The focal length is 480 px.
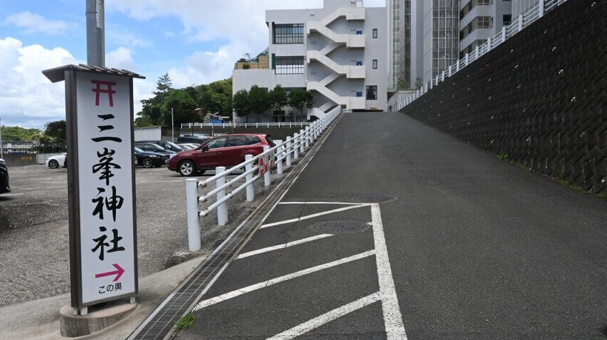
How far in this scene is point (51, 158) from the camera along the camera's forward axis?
2928 cm

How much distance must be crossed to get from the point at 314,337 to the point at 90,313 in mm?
2414

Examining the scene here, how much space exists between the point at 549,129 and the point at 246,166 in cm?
870

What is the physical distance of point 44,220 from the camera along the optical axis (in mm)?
10552

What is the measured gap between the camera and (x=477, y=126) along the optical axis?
69.8 ft

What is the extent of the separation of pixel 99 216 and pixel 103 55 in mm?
1673

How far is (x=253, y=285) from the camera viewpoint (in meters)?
5.32

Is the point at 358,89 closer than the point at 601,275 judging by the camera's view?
No

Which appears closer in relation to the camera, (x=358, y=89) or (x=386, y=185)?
(x=386, y=185)

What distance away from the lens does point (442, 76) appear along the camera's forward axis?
35.4m

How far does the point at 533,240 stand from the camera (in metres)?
6.86

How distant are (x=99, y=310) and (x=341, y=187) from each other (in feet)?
25.1

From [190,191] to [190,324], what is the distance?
2.92 meters

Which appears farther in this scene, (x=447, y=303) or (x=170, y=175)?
(x=170, y=175)

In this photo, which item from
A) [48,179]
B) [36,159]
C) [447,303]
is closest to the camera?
[447,303]

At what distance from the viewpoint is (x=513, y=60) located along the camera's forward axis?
19311mm

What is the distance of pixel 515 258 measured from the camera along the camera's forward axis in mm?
6036

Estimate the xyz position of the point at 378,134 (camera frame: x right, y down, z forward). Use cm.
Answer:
(402, -189, 2621)

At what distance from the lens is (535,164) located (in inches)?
547

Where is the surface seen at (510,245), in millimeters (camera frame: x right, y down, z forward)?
(2783, 1020, 6581)

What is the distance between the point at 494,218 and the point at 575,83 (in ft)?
22.7

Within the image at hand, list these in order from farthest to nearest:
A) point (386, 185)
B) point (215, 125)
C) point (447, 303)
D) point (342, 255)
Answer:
point (215, 125), point (386, 185), point (342, 255), point (447, 303)

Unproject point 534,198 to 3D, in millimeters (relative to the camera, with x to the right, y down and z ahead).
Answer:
(4716, 586, 10032)
